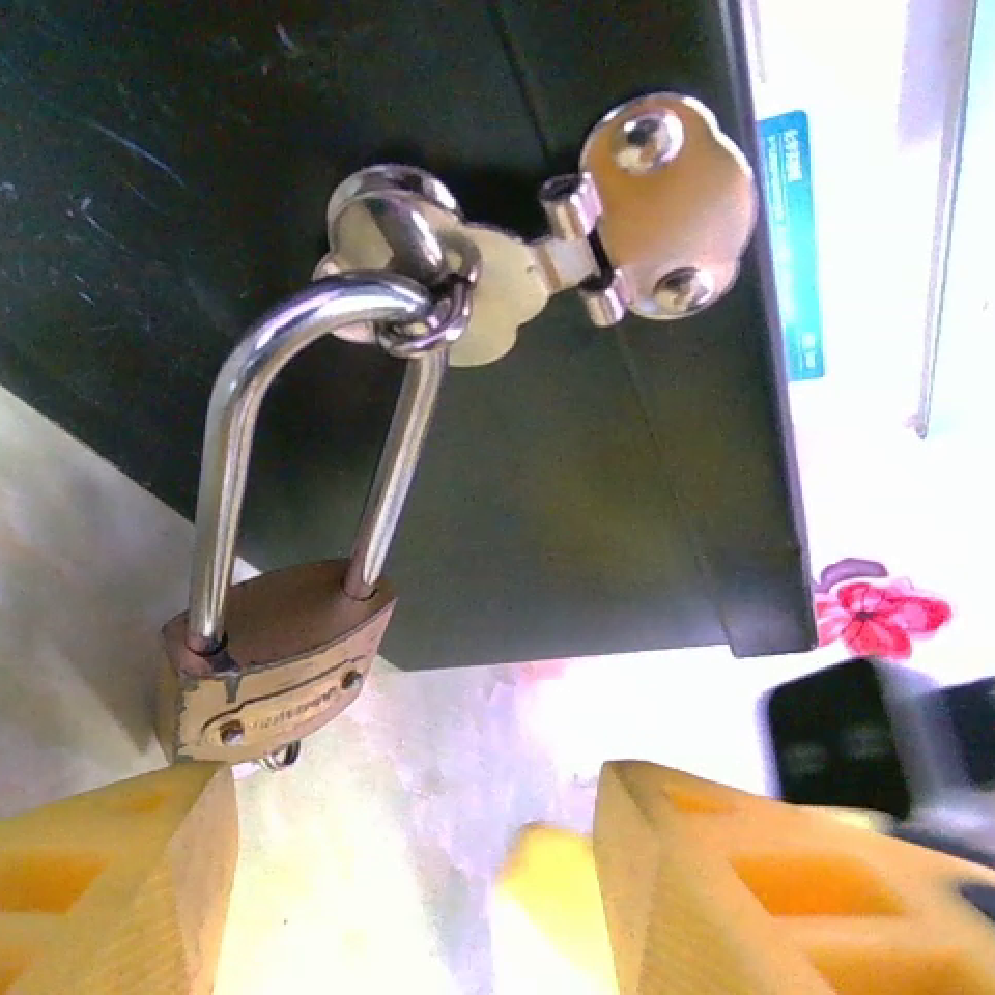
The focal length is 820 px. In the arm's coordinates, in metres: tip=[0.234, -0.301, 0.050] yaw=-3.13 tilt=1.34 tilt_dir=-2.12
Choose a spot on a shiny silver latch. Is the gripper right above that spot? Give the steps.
Shiny silver latch: pixel (539, 249)
Spot straight below the gripper: (254, 760)
Error right in the picture ≈ -0.032 m, after correcting for the viewing angle (in raw pixels, the point is right of the landing spot)
Error up in the picture ≈ 0.040 m
Picture right, in the arm's axes = (cos(yaw), sin(yaw)) = (cos(-3.13), sin(-3.13)) = (-1.000, -0.012)
Picture up, in the arm's axes = (-sin(yaw), cos(yaw)) = (0.012, -1.000)
Move = error right * picture right + error up * picture up = -0.032 * (-1.000, -0.012) + 0.040 * (0.012, -1.000) = (0.032, -0.040) m
New position = tip + move = (0.234, -0.301) + (0.032, -0.040) = (0.266, -0.341) m
Distance to move = sqrt(0.032^2 + (-0.040)^2) = 0.051 m
Lined up (within 0.02 m)? 0.051 >= 0.02, so no
